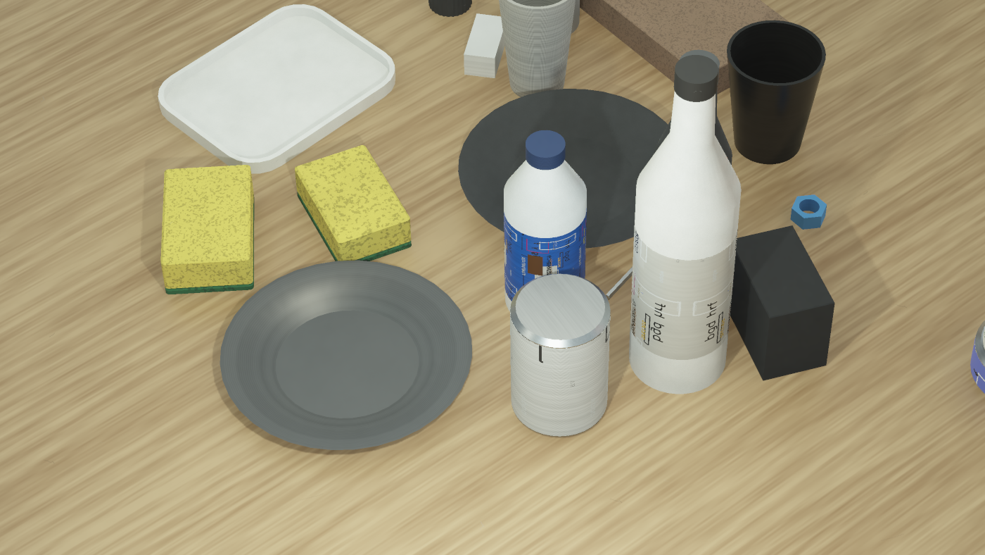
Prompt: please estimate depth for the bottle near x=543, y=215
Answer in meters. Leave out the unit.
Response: 1.77

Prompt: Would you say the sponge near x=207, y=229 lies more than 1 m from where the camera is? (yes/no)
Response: yes

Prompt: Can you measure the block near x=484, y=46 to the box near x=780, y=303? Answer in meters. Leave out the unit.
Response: 0.42

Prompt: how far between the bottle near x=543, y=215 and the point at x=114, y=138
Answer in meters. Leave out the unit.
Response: 0.44

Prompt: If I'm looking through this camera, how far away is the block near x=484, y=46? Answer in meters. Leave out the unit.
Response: 2.06

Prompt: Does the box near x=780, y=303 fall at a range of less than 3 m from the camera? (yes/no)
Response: yes

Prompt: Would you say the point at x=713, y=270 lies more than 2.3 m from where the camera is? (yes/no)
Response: no

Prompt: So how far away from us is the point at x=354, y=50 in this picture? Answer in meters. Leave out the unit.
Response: 2.09

